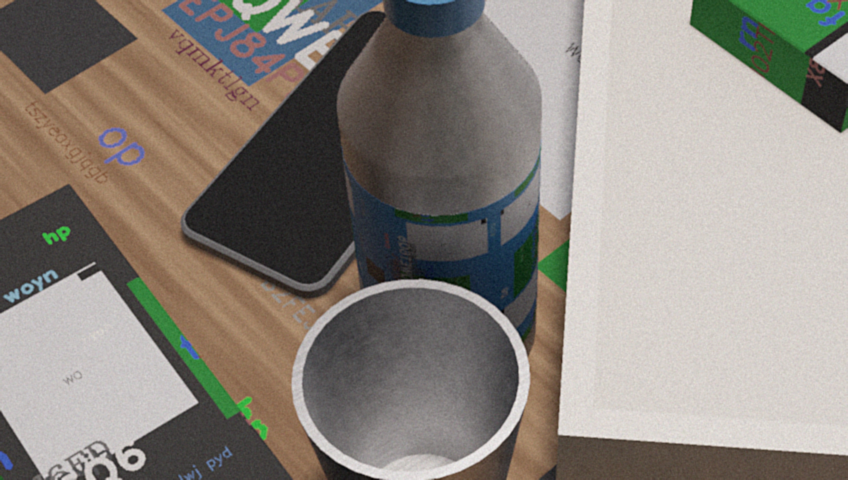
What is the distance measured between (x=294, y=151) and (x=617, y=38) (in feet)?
0.497

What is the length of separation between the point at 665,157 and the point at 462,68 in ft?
0.639

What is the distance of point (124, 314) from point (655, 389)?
0.629 feet

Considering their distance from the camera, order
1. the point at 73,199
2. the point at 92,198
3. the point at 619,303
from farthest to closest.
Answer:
the point at 92,198 > the point at 619,303 > the point at 73,199

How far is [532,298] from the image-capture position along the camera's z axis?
1.763ft

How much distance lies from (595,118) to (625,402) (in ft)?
0.337

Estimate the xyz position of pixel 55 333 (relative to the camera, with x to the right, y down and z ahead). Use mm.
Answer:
(-120, 31, 493)

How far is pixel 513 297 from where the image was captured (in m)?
0.518

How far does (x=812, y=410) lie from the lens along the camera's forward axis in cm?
53.9

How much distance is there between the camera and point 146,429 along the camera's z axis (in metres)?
0.469

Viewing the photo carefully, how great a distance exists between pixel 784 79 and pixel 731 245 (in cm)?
8.6

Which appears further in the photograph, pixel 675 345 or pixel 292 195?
pixel 292 195

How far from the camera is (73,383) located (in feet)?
1.578

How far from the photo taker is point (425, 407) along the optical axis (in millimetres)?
515

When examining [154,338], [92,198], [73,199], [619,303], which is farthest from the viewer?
[92,198]

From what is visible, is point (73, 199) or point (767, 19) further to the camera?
point (767, 19)

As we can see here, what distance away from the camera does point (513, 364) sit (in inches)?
18.14

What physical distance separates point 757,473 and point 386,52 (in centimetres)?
17.0

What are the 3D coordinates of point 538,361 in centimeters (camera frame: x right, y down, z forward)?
(4.2, 4.5, 56.1)

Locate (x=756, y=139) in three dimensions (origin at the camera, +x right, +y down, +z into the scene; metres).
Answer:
(0.136, -0.041, 0.619)

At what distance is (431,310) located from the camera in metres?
0.480

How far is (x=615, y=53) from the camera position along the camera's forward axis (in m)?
0.652
